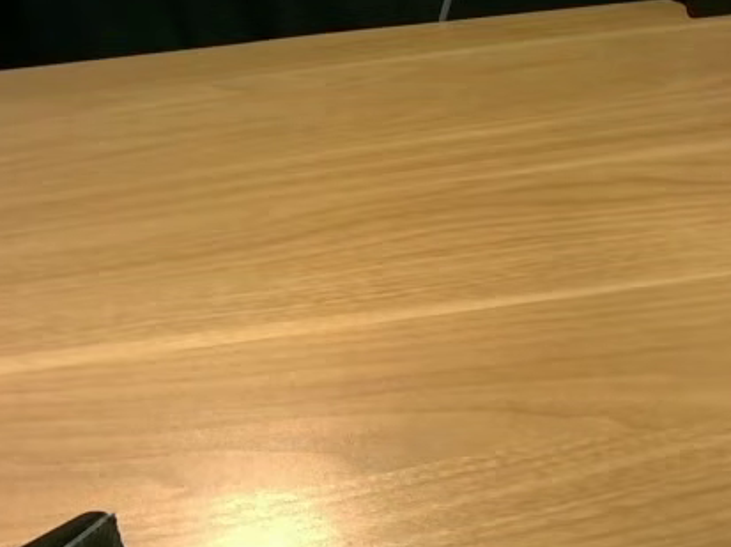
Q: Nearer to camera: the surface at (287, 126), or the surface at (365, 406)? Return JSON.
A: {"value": "surface at (365, 406)"}
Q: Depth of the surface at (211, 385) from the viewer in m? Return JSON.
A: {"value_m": 0.296}
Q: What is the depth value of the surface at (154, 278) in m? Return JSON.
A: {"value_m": 0.359}
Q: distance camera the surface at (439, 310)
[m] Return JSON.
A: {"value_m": 0.312}
